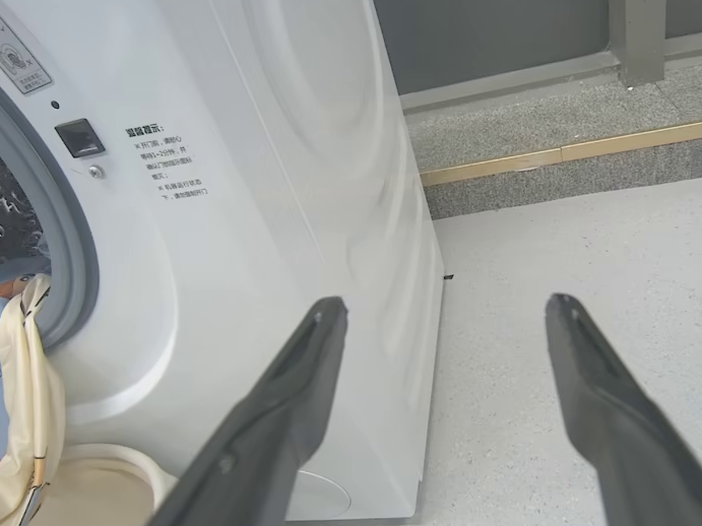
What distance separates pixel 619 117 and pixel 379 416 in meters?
0.792

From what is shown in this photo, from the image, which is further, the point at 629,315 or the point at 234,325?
the point at 629,315

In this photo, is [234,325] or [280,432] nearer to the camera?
[280,432]

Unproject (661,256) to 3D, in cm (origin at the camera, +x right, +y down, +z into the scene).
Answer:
(50.3, -0.8, 74.3)

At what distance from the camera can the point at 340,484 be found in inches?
20.08

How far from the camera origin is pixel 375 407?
473 millimetres

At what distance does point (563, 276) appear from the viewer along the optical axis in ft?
2.563

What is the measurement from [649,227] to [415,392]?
0.534 meters

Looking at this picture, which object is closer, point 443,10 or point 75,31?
point 75,31

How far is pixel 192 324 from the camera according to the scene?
400mm

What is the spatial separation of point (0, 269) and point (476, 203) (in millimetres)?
756

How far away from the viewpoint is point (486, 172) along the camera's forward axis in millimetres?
963

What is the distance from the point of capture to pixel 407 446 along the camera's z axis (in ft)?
1.788

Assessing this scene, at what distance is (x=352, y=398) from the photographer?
430mm

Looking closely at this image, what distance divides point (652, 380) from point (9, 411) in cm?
67.4

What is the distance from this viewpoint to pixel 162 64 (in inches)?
10.91

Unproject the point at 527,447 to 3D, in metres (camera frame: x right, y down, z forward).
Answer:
(0.208, 0.221, 0.579)
